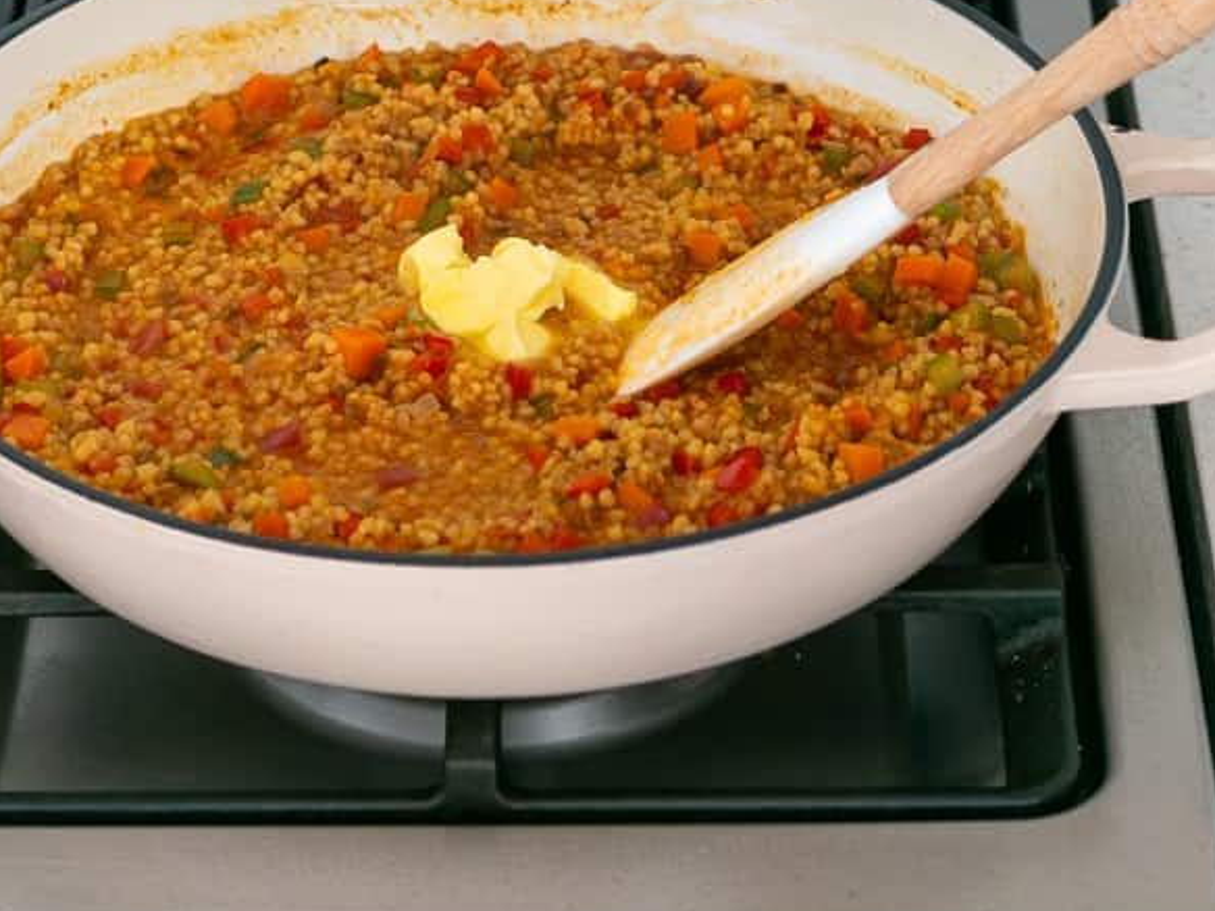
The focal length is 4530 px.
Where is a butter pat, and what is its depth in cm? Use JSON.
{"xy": [504, 292], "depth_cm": 110.8}
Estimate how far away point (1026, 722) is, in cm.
105.0
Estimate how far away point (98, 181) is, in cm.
119.1
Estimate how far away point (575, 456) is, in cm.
106.8
